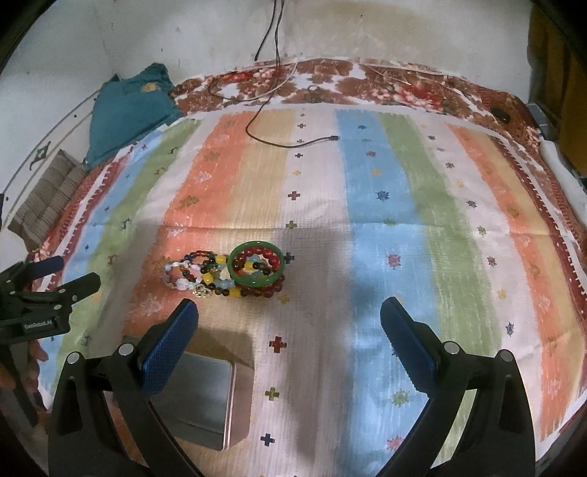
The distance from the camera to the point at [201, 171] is 0.423 meters.
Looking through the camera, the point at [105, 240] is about 0.350 meters away.
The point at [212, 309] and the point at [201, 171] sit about 0.291 meters from each other.
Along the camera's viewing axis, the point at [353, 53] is 0.632 meters out.
